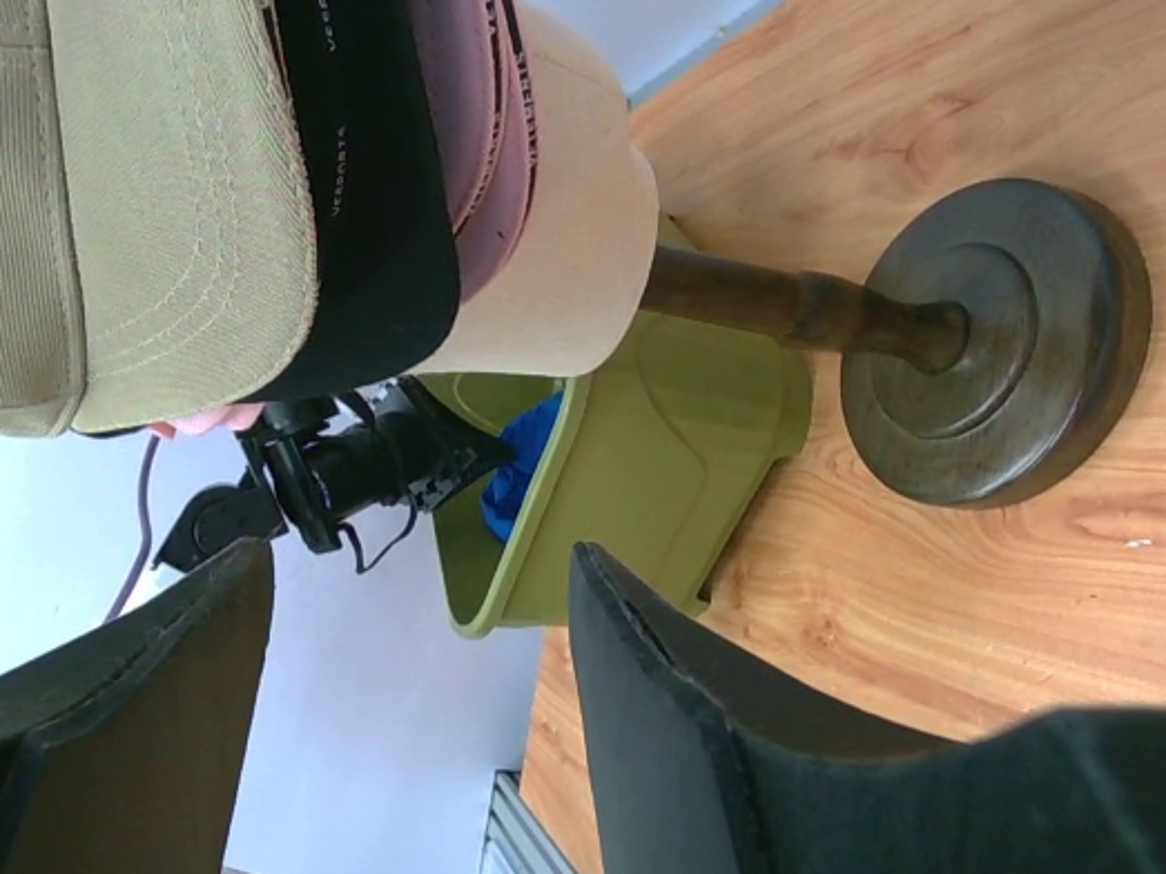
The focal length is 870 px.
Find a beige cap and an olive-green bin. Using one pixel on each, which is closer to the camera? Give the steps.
Beige cap: pixel (554, 315), depth: about 31.3 cm
Olive-green bin: pixel (667, 442), depth: about 50.4 cm
Depths: 31.3 < 50.4
Answer: beige cap
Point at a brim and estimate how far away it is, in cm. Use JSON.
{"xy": [186, 177], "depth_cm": 17.0}
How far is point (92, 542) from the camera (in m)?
0.835
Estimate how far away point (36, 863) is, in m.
0.066
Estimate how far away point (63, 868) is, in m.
0.071
